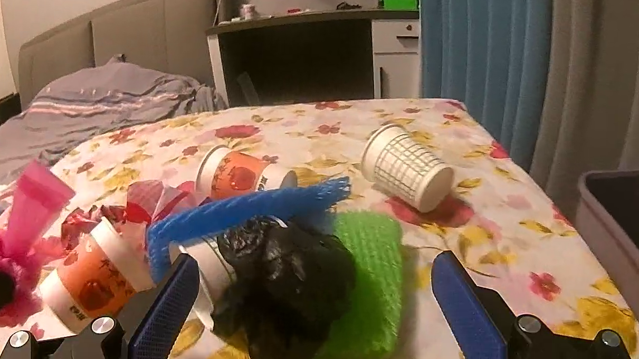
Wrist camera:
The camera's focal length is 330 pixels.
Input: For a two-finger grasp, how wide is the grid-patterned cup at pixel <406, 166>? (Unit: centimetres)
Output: About 5.7 centimetres across.
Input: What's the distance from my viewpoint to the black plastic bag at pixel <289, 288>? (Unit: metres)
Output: 0.153 metres.
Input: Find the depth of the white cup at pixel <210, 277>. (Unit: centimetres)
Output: That's 17.9 centimetres.
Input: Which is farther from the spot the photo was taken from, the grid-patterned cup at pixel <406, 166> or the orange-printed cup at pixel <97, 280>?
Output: The grid-patterned cup sits farther back.
